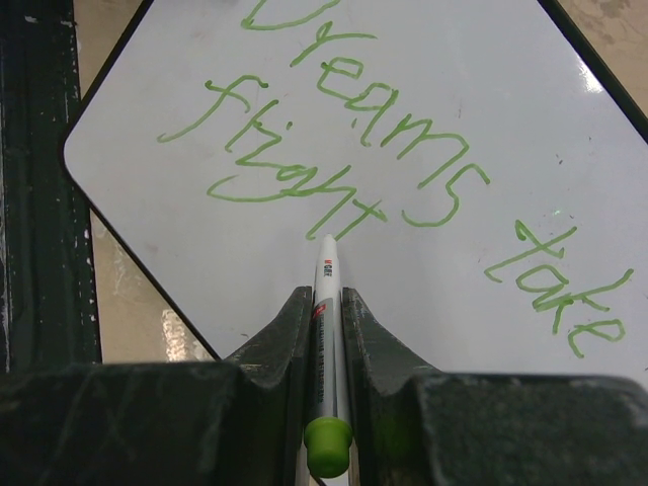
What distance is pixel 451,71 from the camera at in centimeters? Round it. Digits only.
20
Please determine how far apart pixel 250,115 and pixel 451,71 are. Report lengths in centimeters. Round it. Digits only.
11
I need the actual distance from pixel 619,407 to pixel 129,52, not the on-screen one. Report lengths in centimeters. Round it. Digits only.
29
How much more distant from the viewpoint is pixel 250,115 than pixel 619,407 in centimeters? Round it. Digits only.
20
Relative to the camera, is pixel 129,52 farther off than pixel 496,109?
yep
